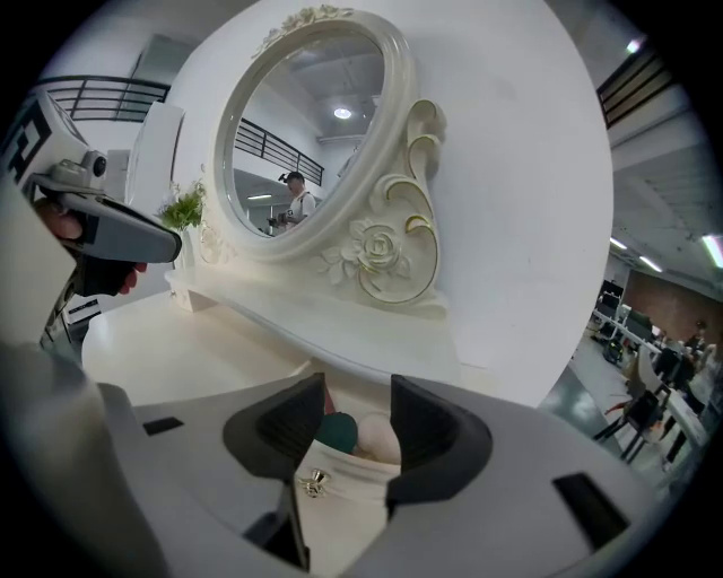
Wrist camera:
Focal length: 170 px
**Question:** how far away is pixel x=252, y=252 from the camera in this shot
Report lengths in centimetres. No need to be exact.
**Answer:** approx. 33 cm

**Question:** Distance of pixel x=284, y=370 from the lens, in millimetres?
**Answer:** approx. 239 mm

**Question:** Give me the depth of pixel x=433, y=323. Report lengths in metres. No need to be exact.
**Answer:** approx. 0.24 m

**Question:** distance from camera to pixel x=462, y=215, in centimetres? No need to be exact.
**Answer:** approx. 20 cm

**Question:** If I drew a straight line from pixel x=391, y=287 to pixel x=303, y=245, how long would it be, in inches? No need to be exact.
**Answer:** approx. 6 in

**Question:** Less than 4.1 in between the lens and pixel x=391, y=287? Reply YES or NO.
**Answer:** NO

